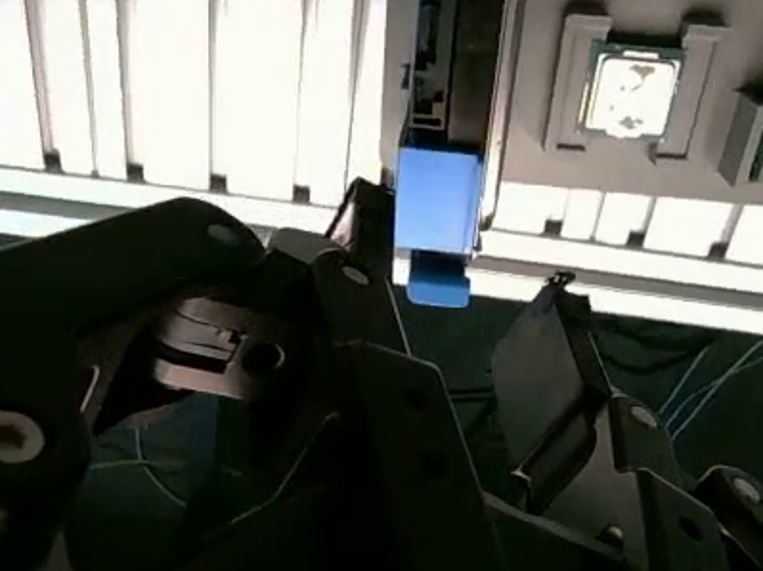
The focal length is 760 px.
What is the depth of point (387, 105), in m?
0.327
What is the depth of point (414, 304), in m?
1.314
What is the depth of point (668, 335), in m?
1.331
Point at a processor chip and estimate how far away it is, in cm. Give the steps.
Position in the image: (632, 90)
Edge pixels: (620, 136), (639, 53)
Apparent size = √((639 - 620)² + (136 - 53)²) = 85 px
True size ≈ 3.3 cm
Distance = focal length · true size / apparent size = 760 · 3.3 / 85 = 29.5 cm
